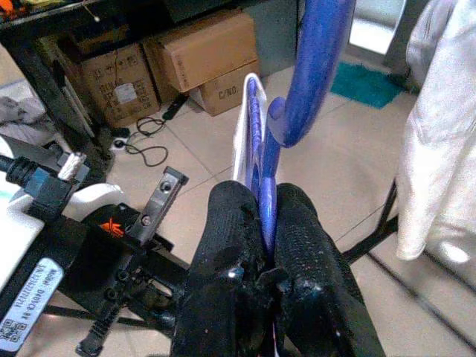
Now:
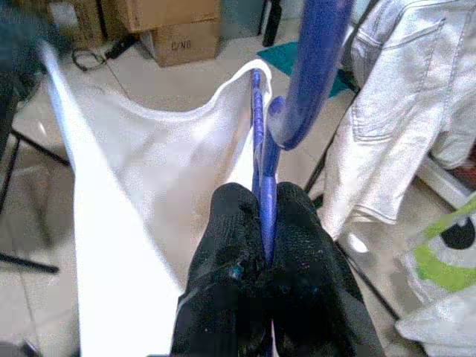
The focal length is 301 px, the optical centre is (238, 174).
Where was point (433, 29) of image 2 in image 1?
out of view
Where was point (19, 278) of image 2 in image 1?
[126, 335]
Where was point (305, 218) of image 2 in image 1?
on the gripper
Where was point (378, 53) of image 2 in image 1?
[432, 54]
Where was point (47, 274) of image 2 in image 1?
[145, 330]
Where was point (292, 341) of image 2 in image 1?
on the gripper
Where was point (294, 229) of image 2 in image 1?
on the gripper
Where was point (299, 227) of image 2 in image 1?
on the gripper
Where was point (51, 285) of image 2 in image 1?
[153, 337]
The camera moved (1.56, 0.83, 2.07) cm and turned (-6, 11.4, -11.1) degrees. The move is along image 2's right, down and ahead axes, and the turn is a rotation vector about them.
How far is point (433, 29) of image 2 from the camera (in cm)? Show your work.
In image 1: out of view, so can't triangulate
Estimated depth: about 42.6 cm
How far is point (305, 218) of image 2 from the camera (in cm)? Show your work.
In image 1: it moves with the camera, so can't triangulate
Estimated depth: about 7.1 cm
